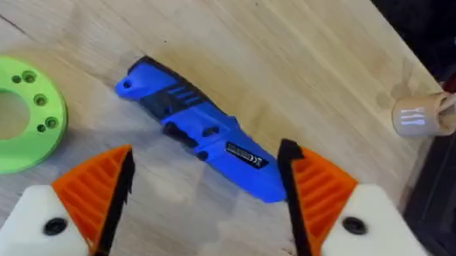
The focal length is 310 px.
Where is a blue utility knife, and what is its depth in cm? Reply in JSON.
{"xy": [196, 123], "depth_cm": 28.6}
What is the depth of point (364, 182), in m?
0.433
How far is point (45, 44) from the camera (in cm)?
26.8
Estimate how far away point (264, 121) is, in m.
0.365
